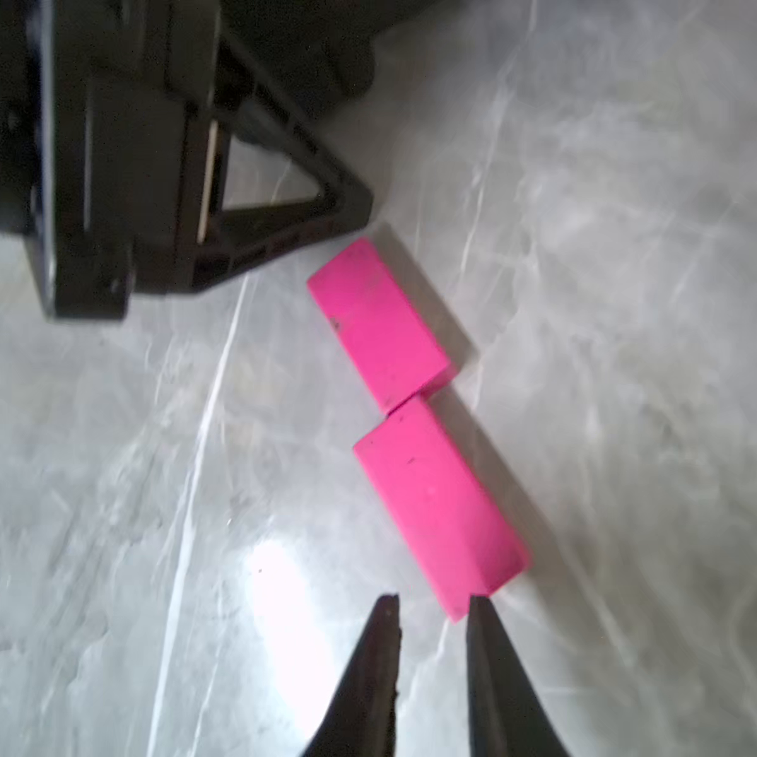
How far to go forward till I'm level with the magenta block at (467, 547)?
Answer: Roughly 0.031 m
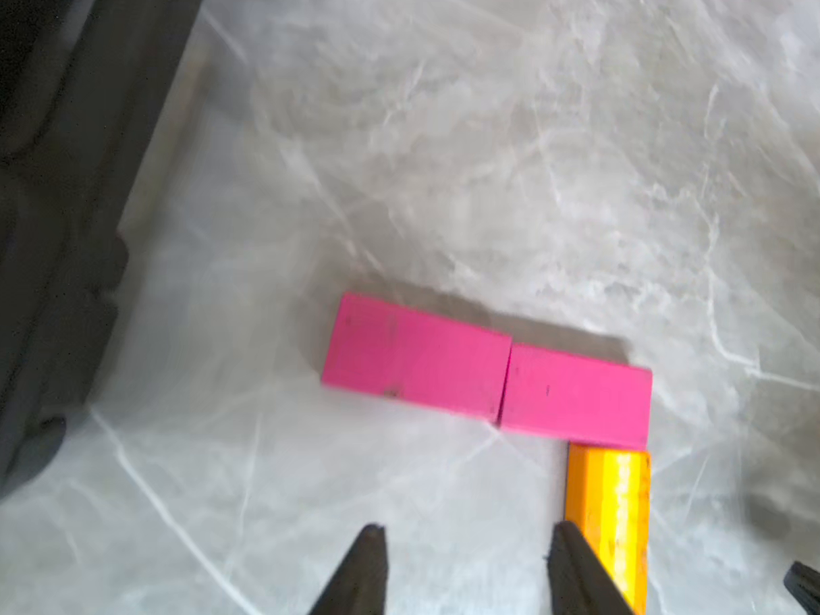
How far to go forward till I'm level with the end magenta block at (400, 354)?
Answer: Roughly 0.062 m
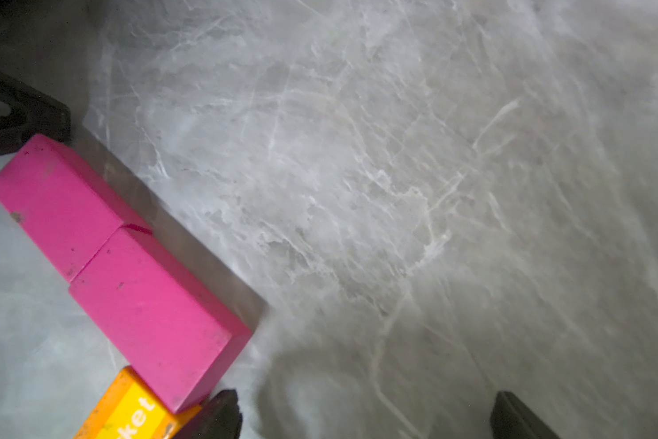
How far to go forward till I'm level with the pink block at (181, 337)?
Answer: Roughly 0.012 m
